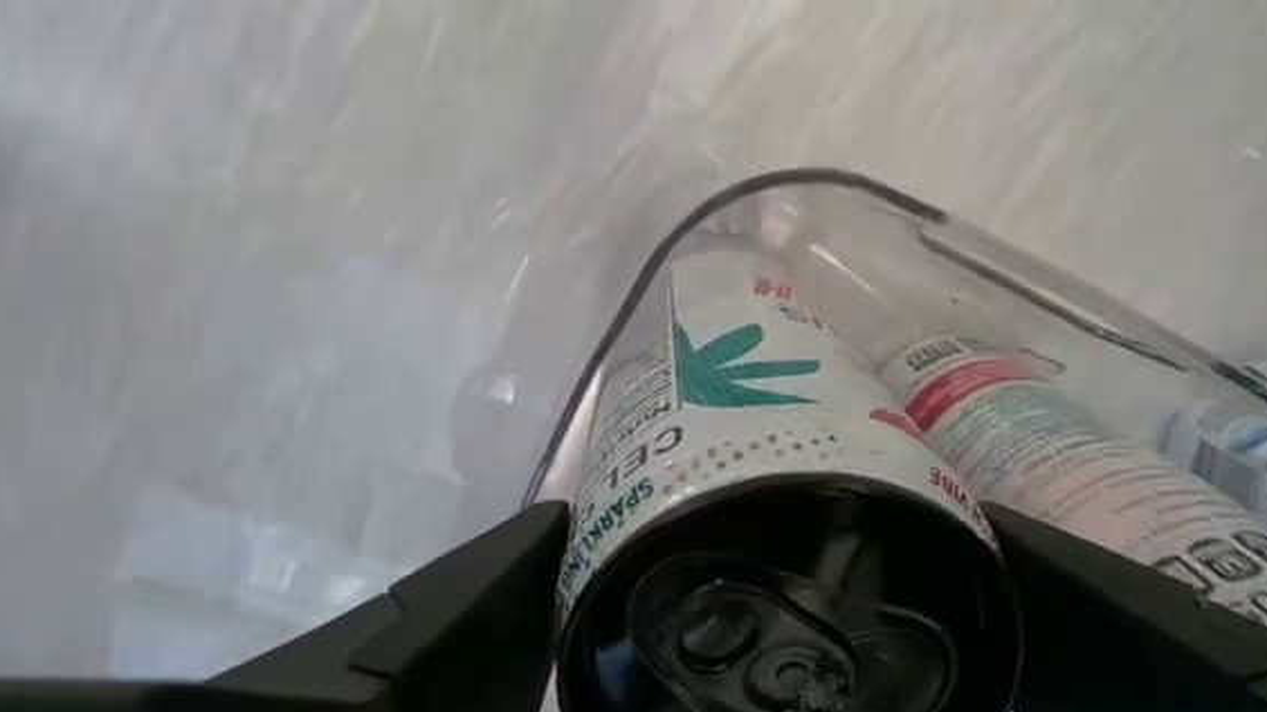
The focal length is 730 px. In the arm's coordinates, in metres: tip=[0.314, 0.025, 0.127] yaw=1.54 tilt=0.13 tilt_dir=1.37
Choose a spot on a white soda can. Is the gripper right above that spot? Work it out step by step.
White soda can: pixel (789, 571)
Where the gripper would land: (780, 537)
Offset right in the image: about -0.004 m
Offset up in the image: about 0.011 m (measured parallel to the ground, though from here the point appears below the landing spot)
Image right, in the arm's axes = (cos(yaw), sin(yaw)) = (cos(1.54), sin(1.54)) = (0.031, 1.000)
Image up, in the arm's axes = (-sin(yaw), cos(yaw)) = (-1.000, 0.031)
Move = offset right * image right + offset up * image up = -0.004 * (0.031, 1.000) + 0.011 * (-1.000, 0.031) = (-0.011, -0.004) m
Target = tip + move = (0.314, 0.025) + (-0.011, -0.004) = (0.303, 0.021) m
Length of the move = sqrt((-0.011)^2 + (-0.004)^2) = 0.012 m
Lined up (within 0.02 m)? 0.012 < 0.02, so yes
